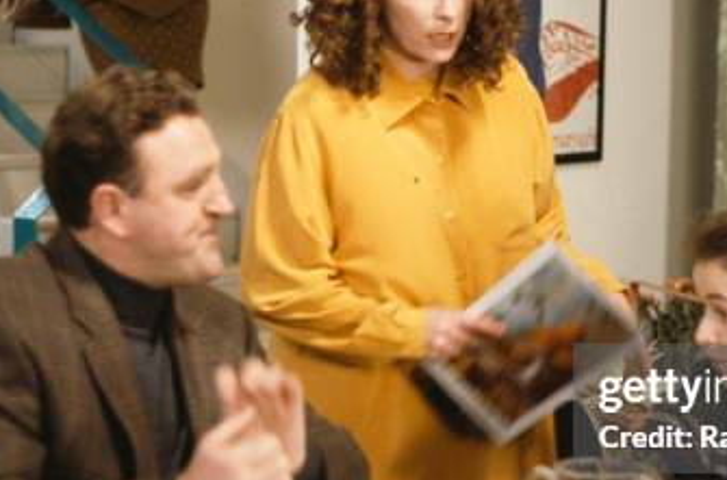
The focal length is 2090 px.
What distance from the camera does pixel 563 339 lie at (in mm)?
2779

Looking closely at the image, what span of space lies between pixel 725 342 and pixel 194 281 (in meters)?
0.71

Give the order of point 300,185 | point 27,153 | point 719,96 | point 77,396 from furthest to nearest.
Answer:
point 27,153 → point 719,96 → point 300,185 → point 77,396

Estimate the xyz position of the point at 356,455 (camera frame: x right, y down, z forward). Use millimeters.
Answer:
(-8, 272, 2641)

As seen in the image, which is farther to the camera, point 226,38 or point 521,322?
point 226,38

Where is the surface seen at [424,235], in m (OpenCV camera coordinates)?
(0.09, -0.01, 3.22)

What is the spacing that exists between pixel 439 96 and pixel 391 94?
0.09m

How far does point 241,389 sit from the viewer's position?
233 cm

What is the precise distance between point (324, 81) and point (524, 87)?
0.38 m

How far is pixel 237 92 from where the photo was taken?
18.0 feet

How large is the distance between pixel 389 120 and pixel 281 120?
170 millimetres

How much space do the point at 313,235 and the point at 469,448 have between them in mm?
438

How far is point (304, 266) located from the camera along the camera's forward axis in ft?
10.4

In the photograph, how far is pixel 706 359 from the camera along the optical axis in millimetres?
2873

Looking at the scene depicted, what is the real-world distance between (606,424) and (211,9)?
237cm

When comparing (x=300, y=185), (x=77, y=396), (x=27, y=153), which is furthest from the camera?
(x=27, y=153)

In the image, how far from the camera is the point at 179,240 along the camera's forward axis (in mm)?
2471

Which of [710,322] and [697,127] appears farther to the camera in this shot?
[697,127]

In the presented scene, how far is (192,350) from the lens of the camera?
8.43 ft

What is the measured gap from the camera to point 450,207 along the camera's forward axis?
10.8 feet

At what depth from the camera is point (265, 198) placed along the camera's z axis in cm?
322

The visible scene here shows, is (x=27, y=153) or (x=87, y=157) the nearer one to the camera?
(x=87, y=157)

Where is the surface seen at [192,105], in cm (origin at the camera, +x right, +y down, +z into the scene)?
(-20, -16, 251)
